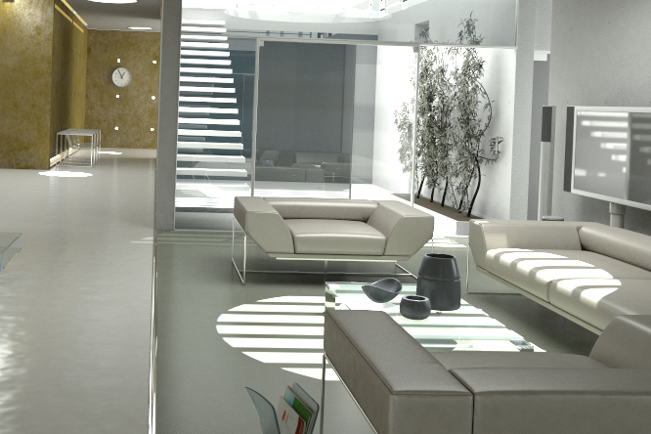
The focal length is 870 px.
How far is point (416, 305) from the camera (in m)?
4.91
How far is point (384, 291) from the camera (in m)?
5.28
